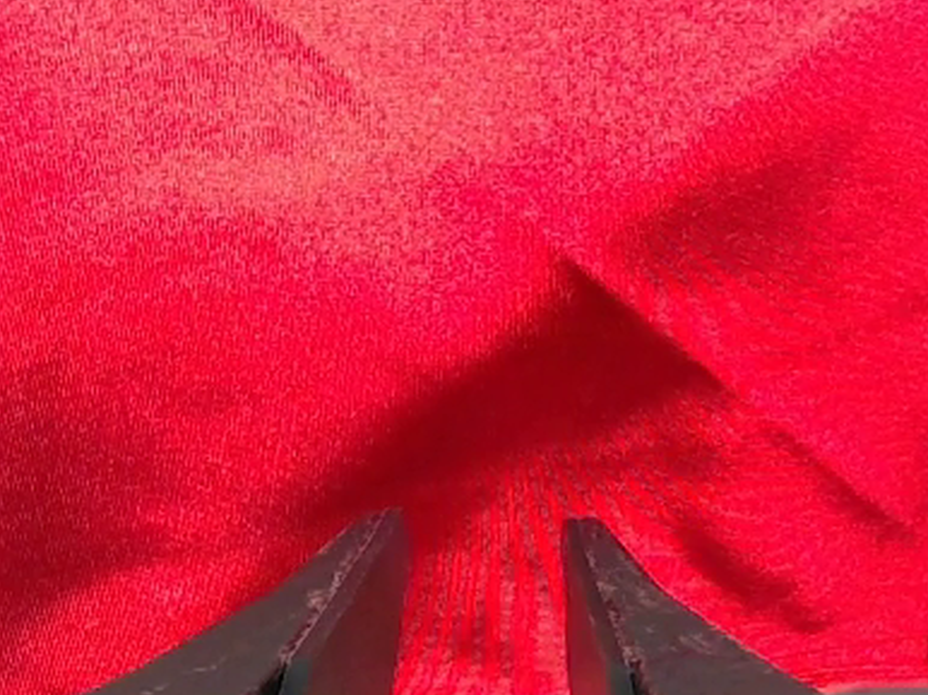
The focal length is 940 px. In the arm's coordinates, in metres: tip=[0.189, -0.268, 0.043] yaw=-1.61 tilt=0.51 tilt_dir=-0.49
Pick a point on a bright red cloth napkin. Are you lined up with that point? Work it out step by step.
Bright red cloth napkin: pixel (224, 200)
Where the gripper would land: (445, 449)
Gap right in the picture ≈ -0.033 m
Gap up in the picture ≈ 0.049 m
Picture right, in the arm's axes = (cos(yaw), sin(yaw)) = (cos(-1.61), sin(-1.61)) = (-0.039, -0.999)
Picture up, in the arm's axes = (-sin(yaw), cos(yaw)) = (0.999, -0.039)
Move = gap right × picture right + gap up × picture up = -0.033 × (-0.039, -0.999) + 0.049 × (0.999, -0.039) = (0.050, 0.031) m
New position = tip + move = (0.189, -0.268) + (0.050, 0.031) = (0.239, -0.237) m
Length of the move = √(0.050² + 0.031²) = 0.059 m
Lined up (within 0.02 m)? 0.059 ≥ 0.02, so no
